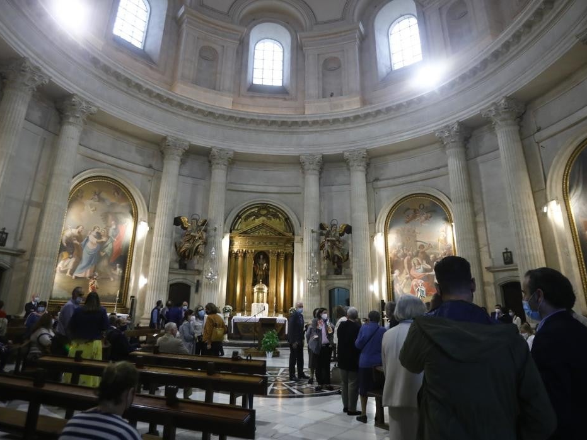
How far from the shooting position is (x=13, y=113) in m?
11.1

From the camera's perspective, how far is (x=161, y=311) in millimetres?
11573

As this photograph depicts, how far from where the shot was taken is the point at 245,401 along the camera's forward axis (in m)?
4.90

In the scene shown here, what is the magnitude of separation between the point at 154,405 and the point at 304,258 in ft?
43.3

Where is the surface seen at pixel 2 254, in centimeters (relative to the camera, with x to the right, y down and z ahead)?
(-900, 106, 1138)

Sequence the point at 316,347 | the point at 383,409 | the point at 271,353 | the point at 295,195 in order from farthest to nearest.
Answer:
the point at 295,195 > the point at 271,353 > the point at 316,347 > the point at 383,409

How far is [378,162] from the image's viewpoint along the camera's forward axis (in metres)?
17.4

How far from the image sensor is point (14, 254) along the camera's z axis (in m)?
11.7

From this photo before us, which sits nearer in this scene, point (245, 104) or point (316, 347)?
point (316, 347)

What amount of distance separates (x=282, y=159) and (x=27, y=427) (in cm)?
1562

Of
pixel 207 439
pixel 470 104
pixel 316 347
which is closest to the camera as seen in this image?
pixel 207 439

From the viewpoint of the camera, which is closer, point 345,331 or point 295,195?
point 345,331

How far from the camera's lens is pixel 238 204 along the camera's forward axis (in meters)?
17.4

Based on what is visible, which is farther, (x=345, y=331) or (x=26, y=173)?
(x=26, y=173)

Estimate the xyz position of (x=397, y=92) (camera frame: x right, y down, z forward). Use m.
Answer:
(4.78, -5.85, 17.19)

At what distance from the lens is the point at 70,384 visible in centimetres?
343

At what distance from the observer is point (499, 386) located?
5.03 feet

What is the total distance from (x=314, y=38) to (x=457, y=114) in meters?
8.72

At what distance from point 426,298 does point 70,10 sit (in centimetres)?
1717

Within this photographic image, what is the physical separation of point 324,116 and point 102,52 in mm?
9399

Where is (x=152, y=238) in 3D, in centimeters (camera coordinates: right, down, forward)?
(-580, 76, 1520)

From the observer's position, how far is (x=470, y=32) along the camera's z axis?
1518 centimetres

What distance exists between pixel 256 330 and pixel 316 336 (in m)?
6.64
